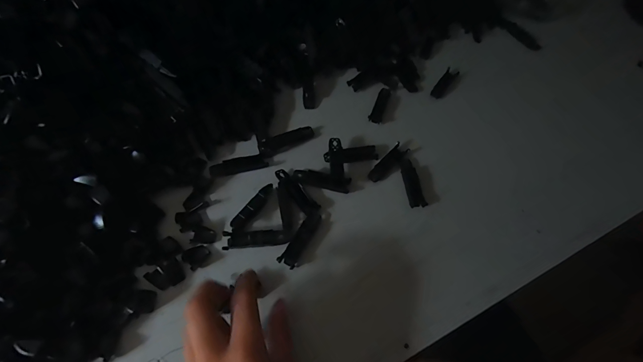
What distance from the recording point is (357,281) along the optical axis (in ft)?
1.07

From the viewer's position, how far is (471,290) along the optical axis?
330 millimetres

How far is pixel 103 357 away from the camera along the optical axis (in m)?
0.28

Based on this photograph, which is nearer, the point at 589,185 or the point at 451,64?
the point at 451,64

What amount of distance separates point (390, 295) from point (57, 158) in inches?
13.16

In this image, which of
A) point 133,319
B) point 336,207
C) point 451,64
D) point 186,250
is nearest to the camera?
point 133,319

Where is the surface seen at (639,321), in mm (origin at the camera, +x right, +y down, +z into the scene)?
(530, 234, 559)

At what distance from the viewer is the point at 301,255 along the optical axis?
0.34m

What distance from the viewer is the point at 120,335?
0.29 meters

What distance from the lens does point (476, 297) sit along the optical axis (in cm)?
32.6

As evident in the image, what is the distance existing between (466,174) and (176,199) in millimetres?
335

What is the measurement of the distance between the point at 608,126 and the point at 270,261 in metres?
0.85

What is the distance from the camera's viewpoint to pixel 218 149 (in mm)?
396

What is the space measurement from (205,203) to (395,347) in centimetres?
23.7

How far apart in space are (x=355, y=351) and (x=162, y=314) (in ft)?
0.58

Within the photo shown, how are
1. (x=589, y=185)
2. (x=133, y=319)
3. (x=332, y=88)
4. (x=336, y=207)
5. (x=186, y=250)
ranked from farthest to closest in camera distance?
(x=589, y=185), (x=332, y=88), (x=336, y=207), (x=186, y=250), (x=133, y=319)

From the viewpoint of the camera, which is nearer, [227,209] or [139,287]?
[139,287]

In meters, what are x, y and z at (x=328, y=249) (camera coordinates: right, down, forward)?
(0.007, 0.069, 0.339)

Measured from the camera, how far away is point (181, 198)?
1.177ft

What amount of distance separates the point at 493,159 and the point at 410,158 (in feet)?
0.41

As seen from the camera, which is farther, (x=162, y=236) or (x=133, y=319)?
(x=162, y=236)

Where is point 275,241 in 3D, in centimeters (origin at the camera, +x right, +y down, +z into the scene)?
(-4.7, 6.2, 34.1)

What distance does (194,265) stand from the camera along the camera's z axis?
0.33 meters
